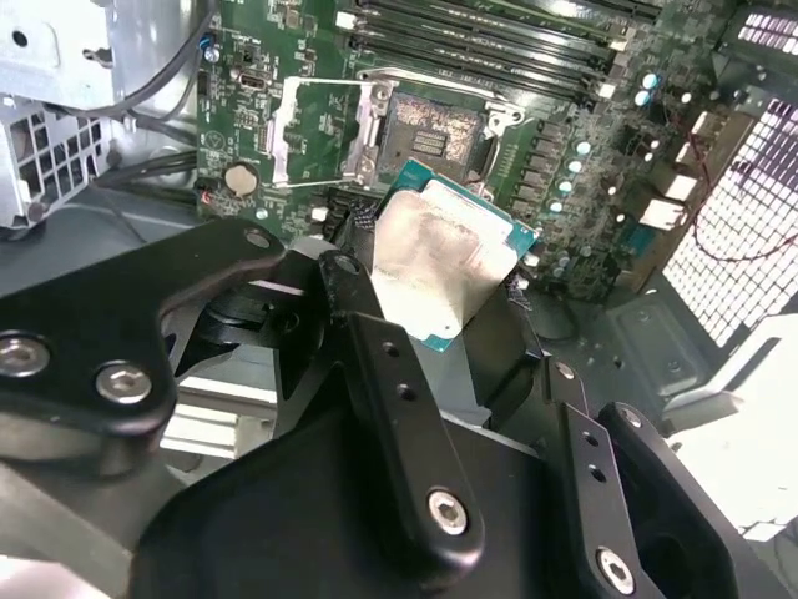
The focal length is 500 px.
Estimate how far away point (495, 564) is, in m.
0.07
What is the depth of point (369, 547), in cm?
6.1
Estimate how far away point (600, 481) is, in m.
0.09
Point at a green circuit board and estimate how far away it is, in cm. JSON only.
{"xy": [269, 40], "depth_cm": 27.7}
